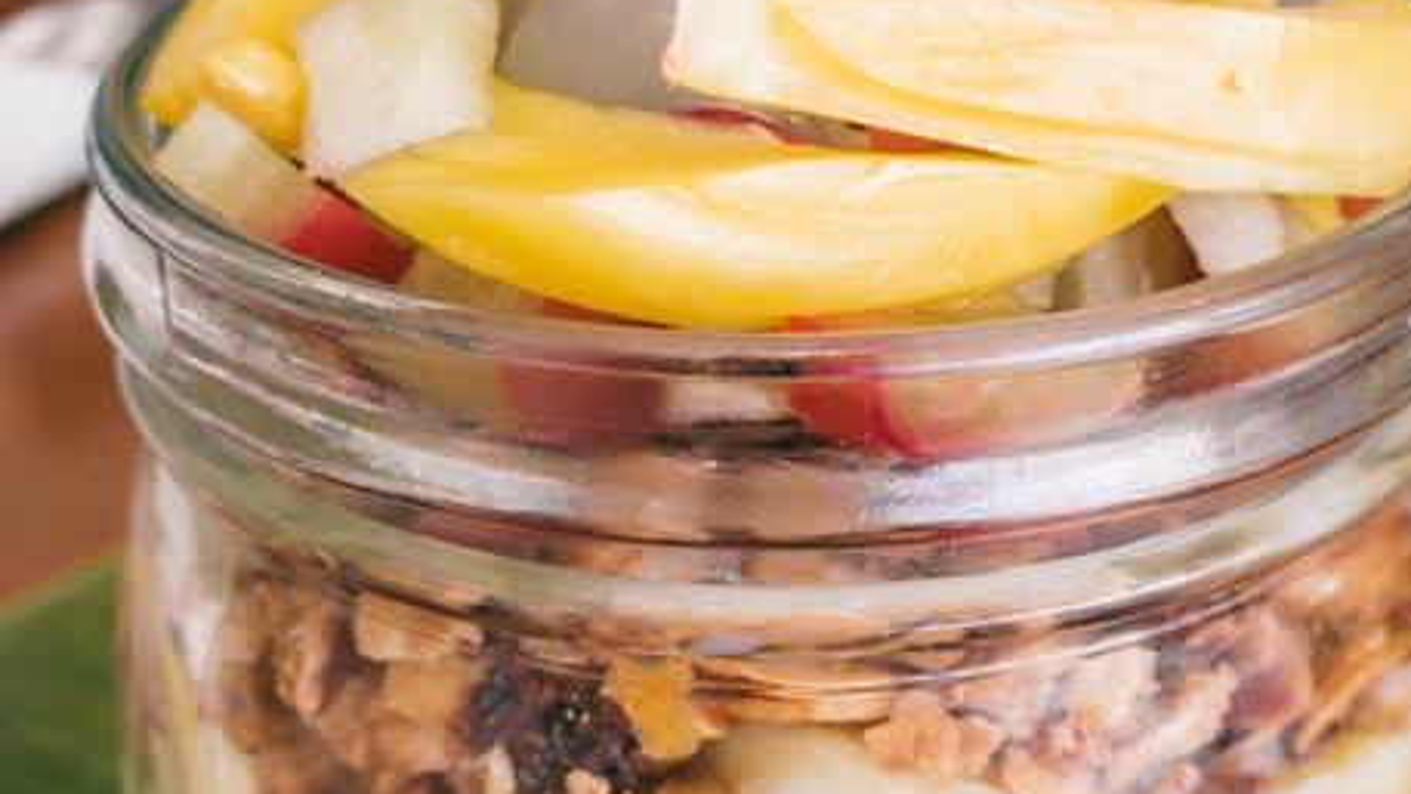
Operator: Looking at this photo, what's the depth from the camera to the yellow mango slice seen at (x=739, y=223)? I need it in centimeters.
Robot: Roughly 18.0cm.
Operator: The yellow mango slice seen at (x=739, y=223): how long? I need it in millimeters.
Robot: My estimate is 47mm.
